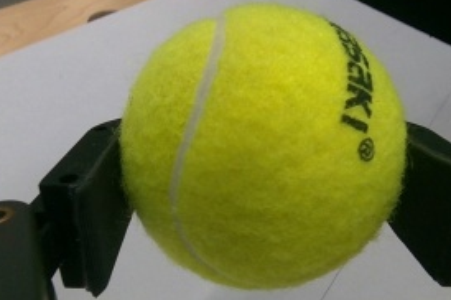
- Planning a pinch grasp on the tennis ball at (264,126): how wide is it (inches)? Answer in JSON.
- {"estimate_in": 2.5}
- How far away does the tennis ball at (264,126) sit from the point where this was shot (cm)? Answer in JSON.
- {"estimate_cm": 6.7}
